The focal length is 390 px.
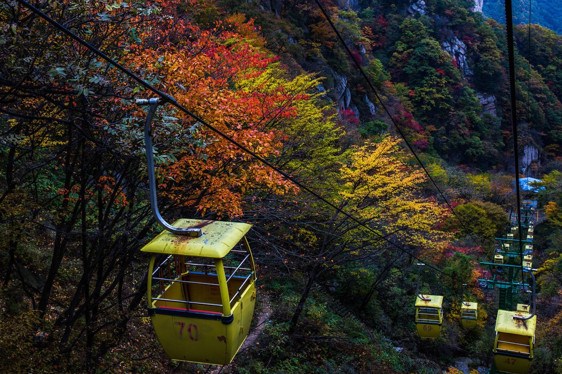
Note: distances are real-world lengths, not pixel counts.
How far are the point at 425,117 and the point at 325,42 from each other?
17909 mm

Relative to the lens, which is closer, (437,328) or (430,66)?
(437,328)

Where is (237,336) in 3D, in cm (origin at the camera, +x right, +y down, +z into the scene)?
(-52, 180, 469)

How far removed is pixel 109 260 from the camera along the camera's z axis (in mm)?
10171

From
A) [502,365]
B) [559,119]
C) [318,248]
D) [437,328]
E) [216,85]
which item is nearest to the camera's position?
[216,85]

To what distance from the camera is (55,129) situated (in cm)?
721

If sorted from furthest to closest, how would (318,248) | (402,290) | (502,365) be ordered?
(402,290)
(318,248)
(502,365)

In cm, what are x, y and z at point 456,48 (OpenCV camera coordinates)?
(2191, -1730, 5001)

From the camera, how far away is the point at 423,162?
106 feet

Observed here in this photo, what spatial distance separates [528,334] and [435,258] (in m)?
12.4

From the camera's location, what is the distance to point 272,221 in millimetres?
12227

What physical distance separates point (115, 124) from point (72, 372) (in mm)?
3793

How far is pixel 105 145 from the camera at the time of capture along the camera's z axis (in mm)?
4946

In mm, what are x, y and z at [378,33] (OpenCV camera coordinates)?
(11797, -18537, 48330)

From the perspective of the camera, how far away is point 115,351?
26.5ft

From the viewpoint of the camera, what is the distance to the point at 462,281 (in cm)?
2097

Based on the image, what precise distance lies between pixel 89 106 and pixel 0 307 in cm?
441

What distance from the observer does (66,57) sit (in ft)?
16.4

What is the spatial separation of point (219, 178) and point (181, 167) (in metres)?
0.71

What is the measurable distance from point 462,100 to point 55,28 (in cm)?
4728

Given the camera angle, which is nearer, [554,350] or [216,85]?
[216,85]

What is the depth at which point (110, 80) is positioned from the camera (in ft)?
17.1

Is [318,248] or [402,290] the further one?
[402,290]
